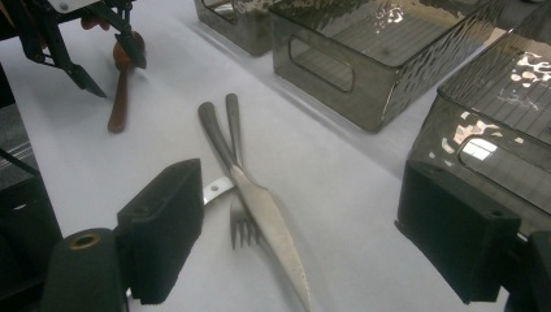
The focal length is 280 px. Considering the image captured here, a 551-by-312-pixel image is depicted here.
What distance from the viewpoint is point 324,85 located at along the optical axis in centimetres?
28.6

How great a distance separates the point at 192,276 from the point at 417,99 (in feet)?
0.910

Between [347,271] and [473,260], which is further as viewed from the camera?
[347,271]

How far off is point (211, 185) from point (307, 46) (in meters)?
0.174

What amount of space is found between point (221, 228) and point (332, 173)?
0.105 m

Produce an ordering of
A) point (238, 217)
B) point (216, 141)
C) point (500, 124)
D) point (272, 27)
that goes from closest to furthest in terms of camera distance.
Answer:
point (500, 124), point (238, 217), point (216, 141), point (272, 27)

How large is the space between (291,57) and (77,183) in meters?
0.242

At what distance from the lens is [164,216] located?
7.1 cm

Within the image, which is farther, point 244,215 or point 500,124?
point 244,215

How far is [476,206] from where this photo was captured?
2.79 inches

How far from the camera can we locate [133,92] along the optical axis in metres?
0.334

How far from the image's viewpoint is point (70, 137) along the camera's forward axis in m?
0.294

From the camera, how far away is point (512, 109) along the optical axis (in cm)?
29.0

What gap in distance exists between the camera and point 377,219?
222mm

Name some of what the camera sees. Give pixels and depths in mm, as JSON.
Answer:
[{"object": "knife", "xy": [260, 209], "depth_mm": 215}]

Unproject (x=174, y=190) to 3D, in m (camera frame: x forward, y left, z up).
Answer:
(0.078, 0.028, -0.009)

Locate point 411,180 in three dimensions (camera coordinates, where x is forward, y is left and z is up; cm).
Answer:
(9.2, -4.5, -0.8)

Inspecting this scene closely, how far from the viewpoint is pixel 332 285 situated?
193 mm
